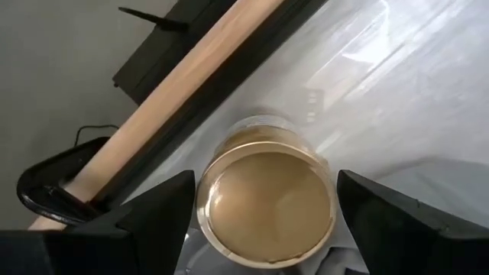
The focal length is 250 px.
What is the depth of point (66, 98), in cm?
106.3
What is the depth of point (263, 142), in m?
0.094
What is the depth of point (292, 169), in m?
0.097
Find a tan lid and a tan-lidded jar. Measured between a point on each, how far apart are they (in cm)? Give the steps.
Tan lid: at (270, 221), depth ≈ 10.2 cm
Tan-lidded jar: at (267, 194), depth ≈ 10.1 cm
Offset across the image ≈ 1.2 cm
Depth offset = 10.2 − 10.1 = 0.1 cm
Distance = √(offset across the image² + depth offset²) = √(1.2² + 0.1²) = 1.2 cm
